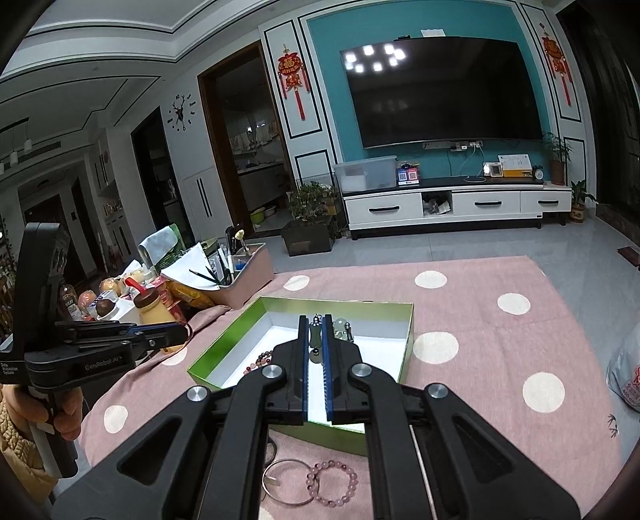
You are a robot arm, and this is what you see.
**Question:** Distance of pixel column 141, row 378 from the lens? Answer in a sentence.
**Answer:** Pixel column 141, row 378 is at a depth of 37.0 centimeters.

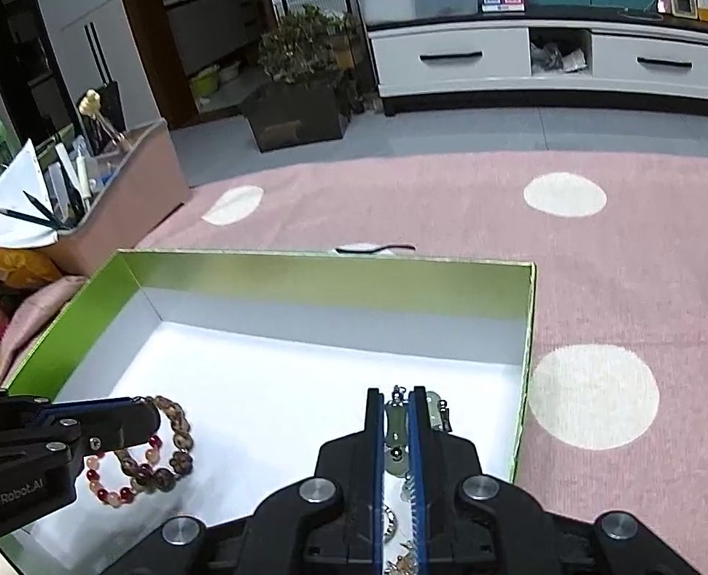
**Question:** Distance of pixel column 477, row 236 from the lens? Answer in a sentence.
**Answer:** Pixel column 477, row 236 is at a depth of 32.7 centimeters.

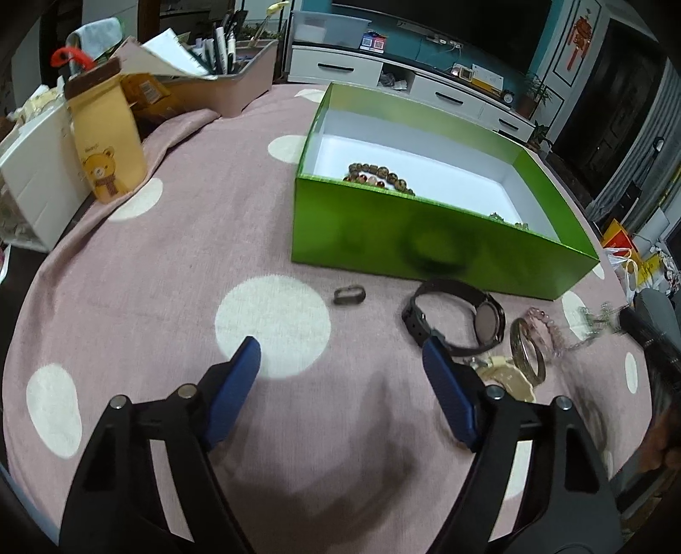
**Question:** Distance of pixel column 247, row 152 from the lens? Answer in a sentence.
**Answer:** Pixel column 247, row 152 is at a depth of 25.2 centimeters.

